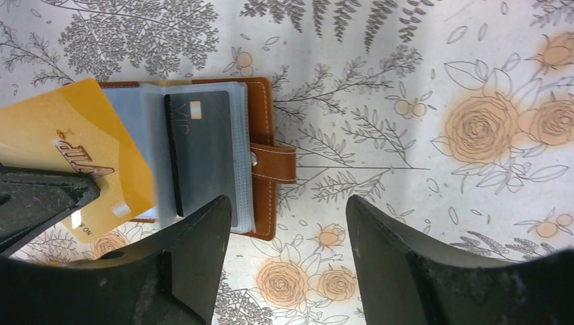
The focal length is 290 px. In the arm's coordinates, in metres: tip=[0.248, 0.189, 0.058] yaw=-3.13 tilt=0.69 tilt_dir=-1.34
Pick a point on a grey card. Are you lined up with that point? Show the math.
Grey card: at (197, 110)
Where the gripper would land if lowered straight down: (303, 176)
Offset right in the image ≈ -0.065 m
Offset up in the image ≈ 0.046 m
Image right, in the arm's axes = (cos(yaw), sin(yaw)) = (cos(-3.13), sin(-3.13)) = (-1.000, -0.012)
Image up, in the arm's axes = (-sin(yaw), cos(yaw)) = (0.012, -1.000)
Move = offset right × image right + offset up × image up = -0.065 × (-1.000, -0.012) + 0.046 × (0.012, -1.000) = (0.066, -0.045) m
Target = tip + move = (0.248, 0.189) + (0.066, -0.045) = (0.314, 0.144) m
Length of the move = √(0.066² + (-0.045)²) = 0.080 m
Lined up (within 0.02 m)? 0.080 ≥ 0.02, so no
